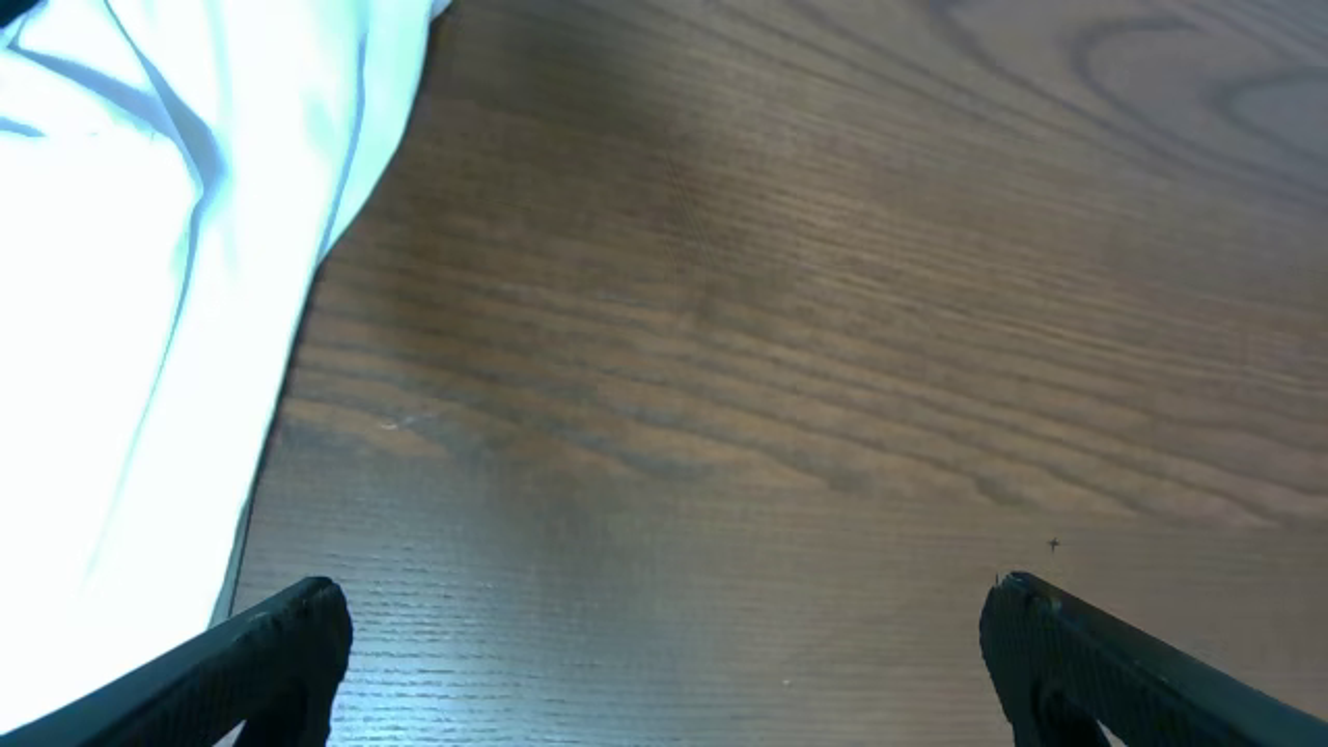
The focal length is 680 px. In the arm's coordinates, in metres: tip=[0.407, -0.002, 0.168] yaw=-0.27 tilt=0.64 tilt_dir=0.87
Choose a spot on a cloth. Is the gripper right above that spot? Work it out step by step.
Cloth: at (204, 113)
Where the gripper would land: (532, 510)
Gap right in the picture ≈ -0.111 m
Gap up in the picture ≈ 0.128 m
Picture right, in the arm's axes = (cos(yaw), sin(yaw)) = (cos(-0.27), sin(-0.27)) = (0.964, -0.267)
Picture up, in the arm's axes = (-sin(yaw), cos(yaw)) = (0.267, 0.964)
Move = gap right × picture right + gap up × picture up = -0.111 × (0.964, -0.267) + 0.128 × (0.267, 0.964) = (-0.073, 0.153) m
Goal = tip + move = (0.407, -0.002) + (-0.073, 0.153) = (0.334, 0.151) m
Length of the move = √((-0.073)² + 0.153²) = 0.170 m
Lined up (within 0.02 m)? 0.170 ≥ 0.02, so no
